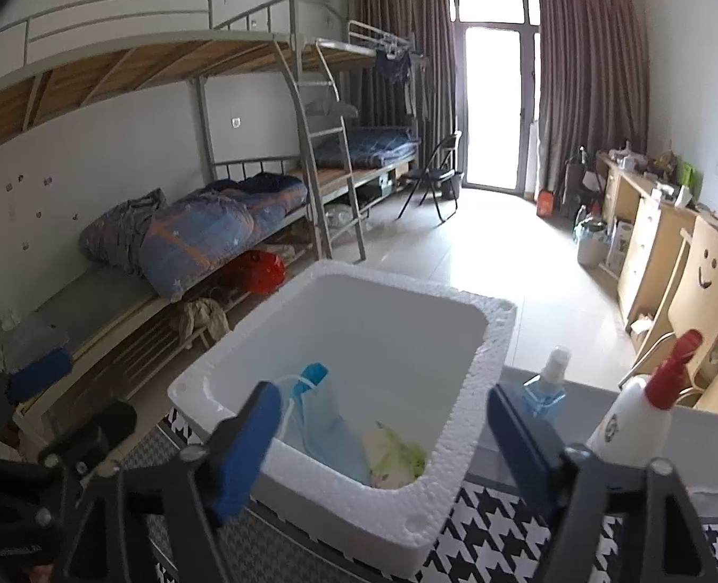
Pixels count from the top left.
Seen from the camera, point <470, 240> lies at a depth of 2.346 m.
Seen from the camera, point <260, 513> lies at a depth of 0.240 m.
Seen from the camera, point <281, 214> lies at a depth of 1.645 m.
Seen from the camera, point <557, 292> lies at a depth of 1.707 m.
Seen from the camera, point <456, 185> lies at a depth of 2.977 m.
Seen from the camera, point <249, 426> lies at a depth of 0.085 m.
